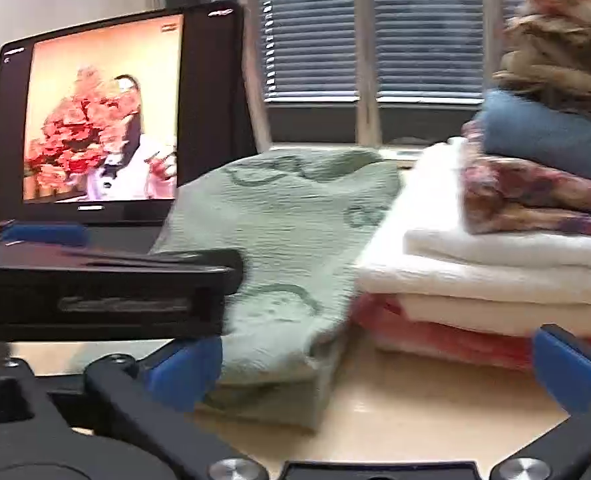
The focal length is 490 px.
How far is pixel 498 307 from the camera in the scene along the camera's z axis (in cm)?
19.5

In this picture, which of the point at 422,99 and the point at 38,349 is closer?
the point at 38,349

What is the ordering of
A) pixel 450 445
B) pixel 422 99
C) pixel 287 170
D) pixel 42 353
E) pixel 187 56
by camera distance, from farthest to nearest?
pixel 422 99, pixel 187 56, pixel 287 170, pixel 42 353, pixel 450 445

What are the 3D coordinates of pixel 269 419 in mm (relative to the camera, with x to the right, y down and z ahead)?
(-13, 75, 201)

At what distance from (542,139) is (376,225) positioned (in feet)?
0.344

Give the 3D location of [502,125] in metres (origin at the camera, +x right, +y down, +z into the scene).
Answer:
(0.097, -0.054, 0.216)

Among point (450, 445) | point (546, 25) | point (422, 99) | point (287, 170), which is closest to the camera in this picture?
point (450, 445)

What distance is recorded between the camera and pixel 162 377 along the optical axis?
0.329 ft

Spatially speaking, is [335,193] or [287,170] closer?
[335,193]

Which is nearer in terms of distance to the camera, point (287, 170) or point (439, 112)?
point (287, 170)

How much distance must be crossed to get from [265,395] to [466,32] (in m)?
0.423

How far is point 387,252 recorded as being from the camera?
0.219 metres

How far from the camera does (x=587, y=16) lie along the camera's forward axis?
19.5 centimetres

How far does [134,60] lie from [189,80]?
0.063m

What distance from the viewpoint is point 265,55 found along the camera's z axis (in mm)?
576

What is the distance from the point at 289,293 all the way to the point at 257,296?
0.018 metres

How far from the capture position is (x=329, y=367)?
0.674ft

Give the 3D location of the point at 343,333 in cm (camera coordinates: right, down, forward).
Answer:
(2.2, 4.3, 22.7)

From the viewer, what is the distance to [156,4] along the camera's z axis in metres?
0.550

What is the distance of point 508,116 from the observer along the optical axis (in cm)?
21.6

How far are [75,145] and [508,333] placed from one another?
15.77 inches

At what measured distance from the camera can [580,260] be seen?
0.179m

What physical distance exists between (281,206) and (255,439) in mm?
149
